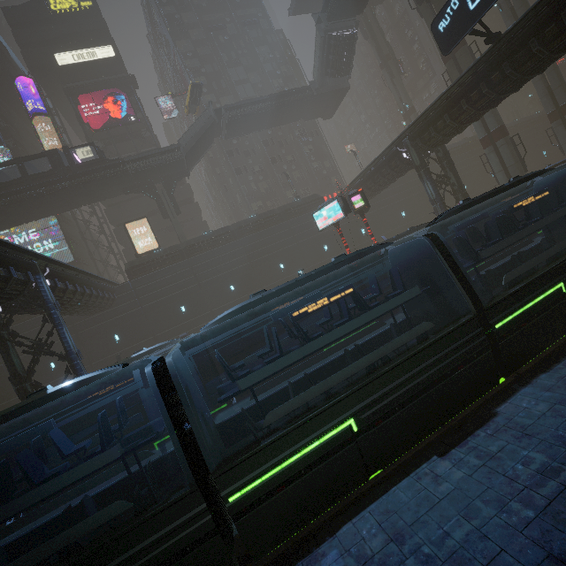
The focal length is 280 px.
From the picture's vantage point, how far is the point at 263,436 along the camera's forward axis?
8.17 m

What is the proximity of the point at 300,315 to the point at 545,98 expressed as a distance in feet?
134

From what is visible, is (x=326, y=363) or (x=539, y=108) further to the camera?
(x=539, y=108)

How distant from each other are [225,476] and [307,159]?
4620 centimetres

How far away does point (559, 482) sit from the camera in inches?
197

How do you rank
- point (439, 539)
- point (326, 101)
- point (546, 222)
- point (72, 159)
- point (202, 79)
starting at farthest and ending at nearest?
point (202, 79), point (326, 101), point (72, 159), point (546, 222), point (439, 539)

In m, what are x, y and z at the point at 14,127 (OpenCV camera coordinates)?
(-37.97, -21.95, 40.03)

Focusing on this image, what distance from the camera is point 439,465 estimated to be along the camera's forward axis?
6445 mm

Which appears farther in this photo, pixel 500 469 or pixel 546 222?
pixel 546 222

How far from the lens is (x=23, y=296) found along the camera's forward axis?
47.8 feet

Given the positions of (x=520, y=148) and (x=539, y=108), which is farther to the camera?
(x=539, y=108)

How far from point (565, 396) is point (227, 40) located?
2299 inches

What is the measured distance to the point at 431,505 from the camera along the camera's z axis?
563cm

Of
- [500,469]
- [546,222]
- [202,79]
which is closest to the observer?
[500,469]

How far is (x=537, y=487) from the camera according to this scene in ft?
16.7

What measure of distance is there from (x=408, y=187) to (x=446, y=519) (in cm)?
3958

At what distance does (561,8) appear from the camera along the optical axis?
41.8 feet

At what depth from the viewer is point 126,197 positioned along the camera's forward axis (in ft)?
132

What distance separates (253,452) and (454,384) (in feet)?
18.4

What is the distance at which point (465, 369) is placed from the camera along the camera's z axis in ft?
25.7

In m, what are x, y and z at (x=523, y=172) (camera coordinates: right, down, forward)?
(21.50, -9.94, 25.34)

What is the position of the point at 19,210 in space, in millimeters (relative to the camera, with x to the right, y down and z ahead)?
(-26731, -7388, 28656)

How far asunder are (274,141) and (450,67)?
82.0 feet
